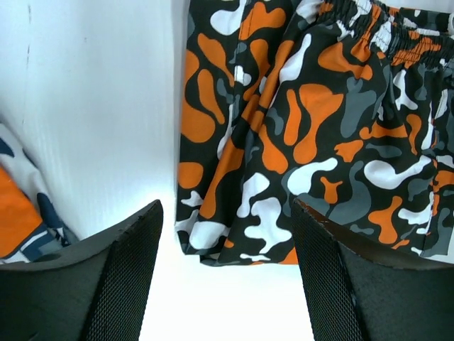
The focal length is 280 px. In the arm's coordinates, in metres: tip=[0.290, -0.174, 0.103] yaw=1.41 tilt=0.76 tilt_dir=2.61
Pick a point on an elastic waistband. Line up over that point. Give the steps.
Elastic waistband: at (412, 37)
Going straight down, the gripper lands at: (192, 180)
Error right in the image: about 0.190 m
Error up in the image: about 0.117 m
Image right, in the arm's axes = (cos(yaw), sin(yaw)) = (cos(1.41), sin(1.41)) = (0.160, 0.987)
Image up, in the arm's axes = (-sin(yaw), cos(yaw)) = (-0.987, 0.160)
Move = error right * image right + error up * image up = 0.190 * (0.160, 0.987) + 0.117 * (-0.987, 0.160) = (-0.085, 0.206) m
Target = tip + move = (0.290, -0.174) + (-0.085, 0.206) = (0.205, 0.032) m
Length of the move = sqrt((-0.085)^2 + 0.206^2) = 0.223 m
Lined up before moving (within 0.02 m)? 0.223 >= 0.02, so no
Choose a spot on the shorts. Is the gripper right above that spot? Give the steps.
Shorts: at (317, 102)
Going straight down, the gripper lands at: (192, 180)
Error right in the image: about 0.091 m
Error up in the image: about 0.060 m
Image right, in the arm's axes = (cos(yaw), sin(yaw)) = (cos(1.41), sin(1.41)) = (0.160, 0.987)
Image up, in the arm's axes = (-sin(yaw), cos(yaw)) = (-0.987, 0.160)
Move = error right * image right + error up * image up = 0.091 * (0.160, 0.987) + 0.060 * (-0.987, 0.160) = (-0.045, 0.099) m
Target = tip + move = (0.290, -0.174) + (-0.045, 0.099) = (0.245, -0.075) m
Length of the move = sqrt((-0.045)^2 + 0.099^2) = 0.109 m
Lined up (within 0.02 m)? 0.109 >= 0.02, so no
